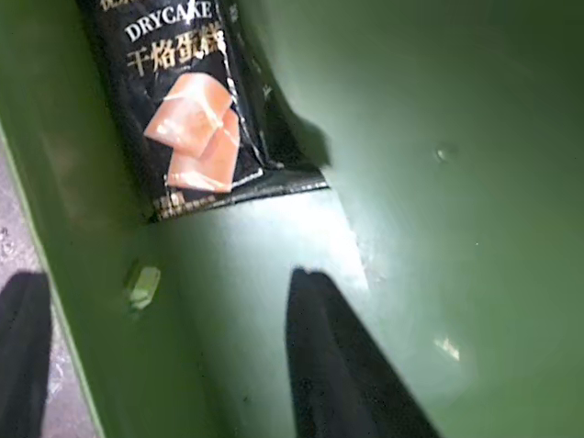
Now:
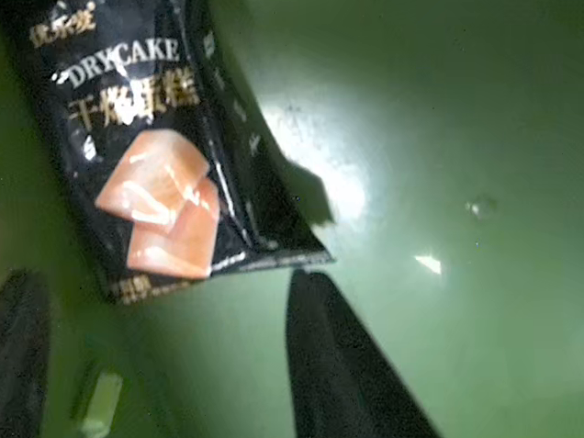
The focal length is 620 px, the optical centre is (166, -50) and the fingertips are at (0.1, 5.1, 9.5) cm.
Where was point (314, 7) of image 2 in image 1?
out of view
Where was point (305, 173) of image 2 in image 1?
[306, 122]
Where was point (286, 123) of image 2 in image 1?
[290, 78]
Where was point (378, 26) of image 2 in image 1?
[361, 3]
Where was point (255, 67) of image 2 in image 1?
[268, 34]
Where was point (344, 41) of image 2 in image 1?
[335, 15]
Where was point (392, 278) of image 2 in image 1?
[375, 210]
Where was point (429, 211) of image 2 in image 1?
[403, 154]
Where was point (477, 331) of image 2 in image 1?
[445, 257]
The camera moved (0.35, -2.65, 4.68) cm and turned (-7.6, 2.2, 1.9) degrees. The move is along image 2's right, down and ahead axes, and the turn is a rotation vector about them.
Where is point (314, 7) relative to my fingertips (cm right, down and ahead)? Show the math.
Match in image 1: out of view, so can't triangulate
Estimated depth ≈ 13.4 cm
Right of the camera = (x − centre x) × depth ÷ focal length = (314 − 166) × 13.4 ÷ 620 = 3.2 cm
Down from the camera = (y − centre y) × depth ÷ focal length = (7 − (-50)) × 13.4 ÷ 620 = 1.2 cm
Offset = (right, down, depth) − fingertips = (3.2, 1.2, 13.4) − (0.1, 5.1, 9.5) = (3.1, -3.9, 3.9) cm
Would closing now pinch that exact spot? no
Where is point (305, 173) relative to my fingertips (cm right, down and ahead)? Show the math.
Match in image 1: (306, 122)
Lens distortion: small
With the camera's turn undone = (306, 122) rotated by (7.6, -2.2, -1.9) degrees = (282, 31)
Disparity in y = 31 − 173 = -142 px
Pixels from centre = 31 − (-50) = 81 px
Depth = (focal length × move down − pixels from centre × move ahead) ÷ disparity = (620 × (-2.65) − 81 × 4.68) ÷ (-142) = (-1643 − 379.08) ÷ (-142) = -2022.08 ÷ (-142) = 14.2 cm
Right of the camera ≈ 3.2 cm
Down from the camera ≈ 4.8 cm
Offset = (right, down, depth) − fingertips = (3.2, 4.8, 14.2) − (0.1, 5.1, 9.5) = (3.1, -0.3, 4.7) cm
Would closing now pinch that exact spot? no
